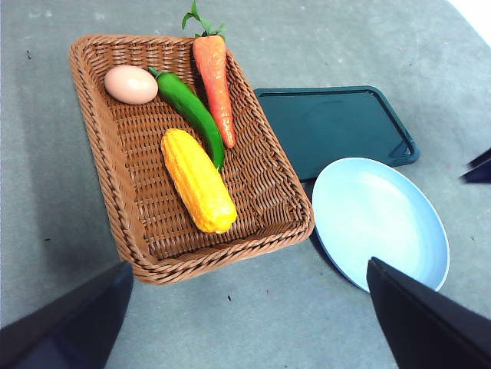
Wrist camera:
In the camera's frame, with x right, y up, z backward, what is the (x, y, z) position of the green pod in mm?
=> (-91, 112, -425)
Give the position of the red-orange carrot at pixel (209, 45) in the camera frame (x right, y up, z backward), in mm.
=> (-51, 170, -427)
